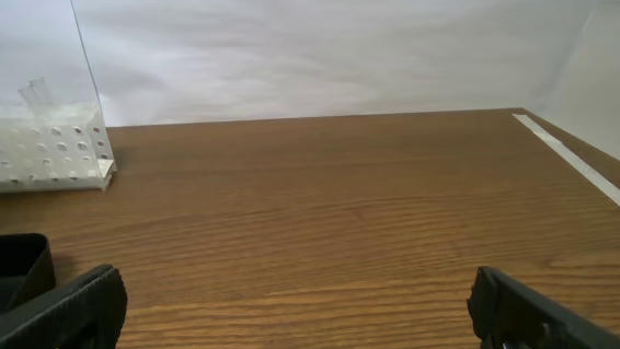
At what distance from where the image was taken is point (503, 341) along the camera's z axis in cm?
8.4

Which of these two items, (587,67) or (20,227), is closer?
(20,227)

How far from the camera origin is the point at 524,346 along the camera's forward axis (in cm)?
7.8

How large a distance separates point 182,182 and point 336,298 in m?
0.258

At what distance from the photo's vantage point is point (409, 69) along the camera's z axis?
0.639m

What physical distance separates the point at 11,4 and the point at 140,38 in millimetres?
166

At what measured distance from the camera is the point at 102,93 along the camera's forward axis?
1.823 feet

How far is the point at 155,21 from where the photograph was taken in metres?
0.519

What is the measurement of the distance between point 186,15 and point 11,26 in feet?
0.792

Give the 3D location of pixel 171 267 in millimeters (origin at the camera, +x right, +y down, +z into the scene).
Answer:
(-132, 88, 334)

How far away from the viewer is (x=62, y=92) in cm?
54.3

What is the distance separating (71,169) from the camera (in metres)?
0.419

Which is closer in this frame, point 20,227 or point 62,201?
point 20,227

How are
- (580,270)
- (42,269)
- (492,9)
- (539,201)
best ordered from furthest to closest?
(492,9), (539,201), (580,270), (42,269)

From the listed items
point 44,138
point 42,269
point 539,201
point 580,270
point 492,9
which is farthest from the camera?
point 492,9

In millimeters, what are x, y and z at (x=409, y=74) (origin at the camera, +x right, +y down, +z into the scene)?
(175, -177, 644)

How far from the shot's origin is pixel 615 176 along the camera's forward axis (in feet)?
1.695

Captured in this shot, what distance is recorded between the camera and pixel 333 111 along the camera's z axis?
2.139 ft

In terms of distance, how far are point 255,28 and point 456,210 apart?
15.39 inches

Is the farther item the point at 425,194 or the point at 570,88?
the point at 570,88

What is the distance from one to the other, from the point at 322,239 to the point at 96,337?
302 mm

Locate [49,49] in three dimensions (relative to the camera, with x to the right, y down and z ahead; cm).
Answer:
(-38.3, -18.4, 51.0)

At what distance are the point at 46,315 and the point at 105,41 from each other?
562 mm
